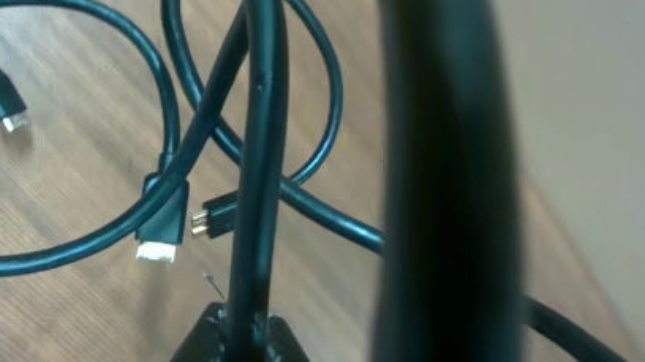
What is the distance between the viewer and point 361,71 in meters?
0.395

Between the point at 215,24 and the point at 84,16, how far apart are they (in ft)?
0.273

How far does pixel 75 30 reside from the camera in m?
0.264

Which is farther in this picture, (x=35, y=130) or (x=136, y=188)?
(x=136, y=188)

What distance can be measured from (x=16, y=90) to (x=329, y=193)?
209mm

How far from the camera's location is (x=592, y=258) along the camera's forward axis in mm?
546

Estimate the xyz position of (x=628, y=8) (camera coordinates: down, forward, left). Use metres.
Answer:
(-0.114, 0.360, -0.199)

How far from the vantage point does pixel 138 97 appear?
11.19 inches

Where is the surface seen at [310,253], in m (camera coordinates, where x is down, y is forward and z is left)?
(0.049, 0.350, 0.009)

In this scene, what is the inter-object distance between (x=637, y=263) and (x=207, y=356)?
542mm

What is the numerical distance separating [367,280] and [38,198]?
0.228m

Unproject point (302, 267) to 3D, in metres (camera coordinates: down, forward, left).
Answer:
(0.057, 0.345, 0.014)

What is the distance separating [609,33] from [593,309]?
0.980 feet

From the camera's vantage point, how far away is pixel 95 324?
0.259m

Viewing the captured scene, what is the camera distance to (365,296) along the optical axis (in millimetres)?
376

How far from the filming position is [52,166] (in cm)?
25.2

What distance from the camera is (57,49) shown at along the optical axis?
25.8 centimetres

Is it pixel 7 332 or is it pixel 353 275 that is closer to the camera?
pixel 7 332

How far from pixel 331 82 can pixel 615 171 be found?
266 millimetres

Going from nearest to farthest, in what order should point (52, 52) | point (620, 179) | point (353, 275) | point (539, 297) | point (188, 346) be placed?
point (188, 346) < point (52, 52) < point (353, 275) < point (620, 179) < point (539, 297)

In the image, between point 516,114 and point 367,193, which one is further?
point 516,114

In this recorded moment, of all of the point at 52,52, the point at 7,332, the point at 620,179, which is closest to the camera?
the point at 7,332

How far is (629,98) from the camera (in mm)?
405
